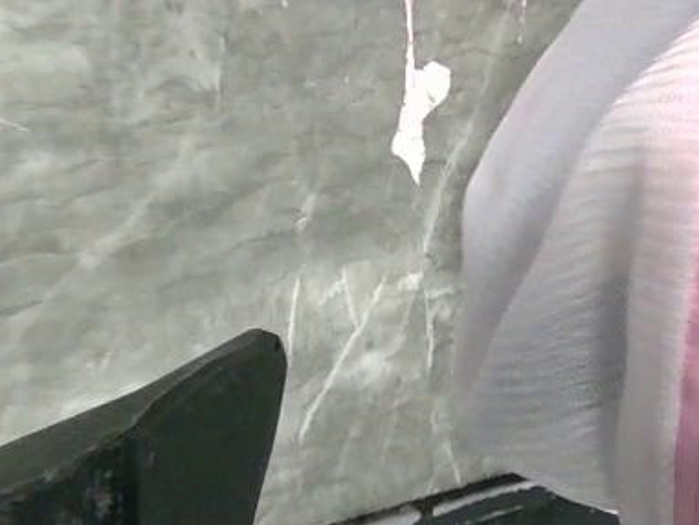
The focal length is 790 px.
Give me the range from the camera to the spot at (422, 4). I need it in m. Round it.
0.22 m
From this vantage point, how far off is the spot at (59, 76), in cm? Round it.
20 cm
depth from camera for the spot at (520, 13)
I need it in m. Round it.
0.22 m
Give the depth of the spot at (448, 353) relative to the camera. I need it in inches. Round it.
10 in
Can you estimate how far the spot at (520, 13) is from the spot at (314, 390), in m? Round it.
0.12 m
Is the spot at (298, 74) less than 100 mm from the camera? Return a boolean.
False
